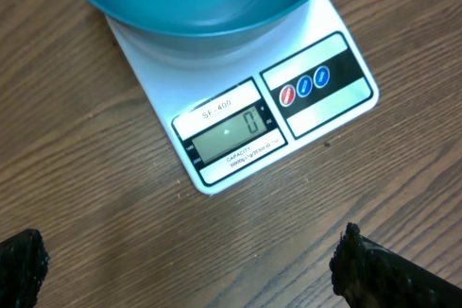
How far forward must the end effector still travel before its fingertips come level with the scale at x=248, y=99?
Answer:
5.6 inches.
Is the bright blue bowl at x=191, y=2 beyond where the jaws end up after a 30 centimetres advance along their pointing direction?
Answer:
No.
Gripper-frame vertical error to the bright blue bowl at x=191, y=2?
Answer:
2.5 inches up.
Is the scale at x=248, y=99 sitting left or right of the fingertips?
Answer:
Right.
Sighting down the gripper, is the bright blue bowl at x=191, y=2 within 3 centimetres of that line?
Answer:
No.
